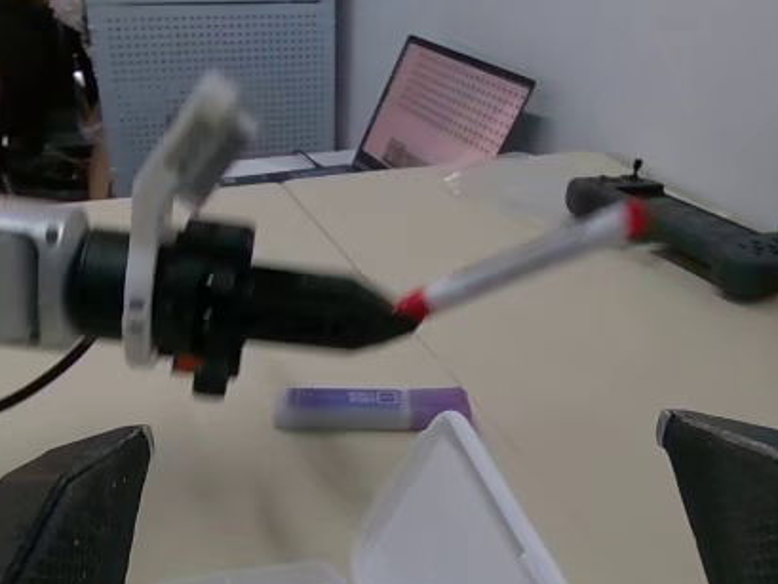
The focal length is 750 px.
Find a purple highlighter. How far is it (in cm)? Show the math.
Pixel: (373, 409)
Opposite edges: (278, 408), (470, 408)
Size in the image = 470 - 278 = 192 px
True size ≈ 10.9 cm
Distance = focal length * true size / size in the image = 750 * 10.9 / 192 = 42.6 cm
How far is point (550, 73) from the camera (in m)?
0.976
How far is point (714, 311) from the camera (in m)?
0.577
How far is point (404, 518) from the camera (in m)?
0.298
